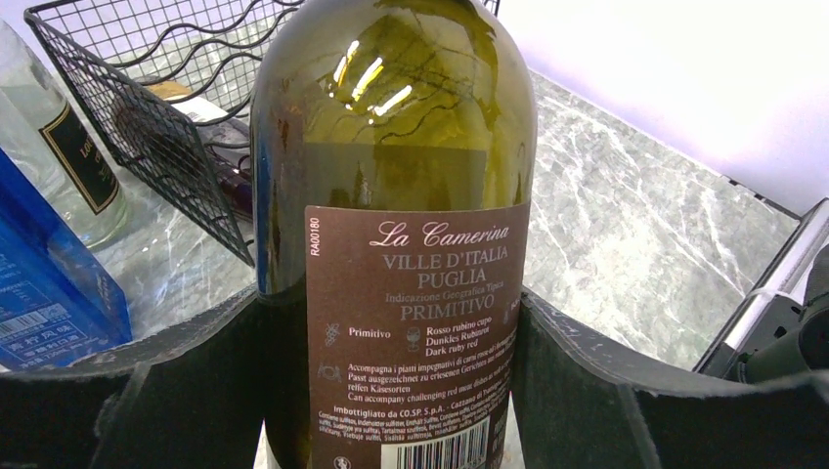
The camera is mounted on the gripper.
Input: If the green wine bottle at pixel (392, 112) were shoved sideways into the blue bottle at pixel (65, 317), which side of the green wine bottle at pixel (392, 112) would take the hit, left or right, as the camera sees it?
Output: left
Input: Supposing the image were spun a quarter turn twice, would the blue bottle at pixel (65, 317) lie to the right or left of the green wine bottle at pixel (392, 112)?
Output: right
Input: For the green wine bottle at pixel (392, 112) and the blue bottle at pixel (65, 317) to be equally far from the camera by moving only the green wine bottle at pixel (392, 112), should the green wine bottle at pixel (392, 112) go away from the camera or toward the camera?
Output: away from the camera
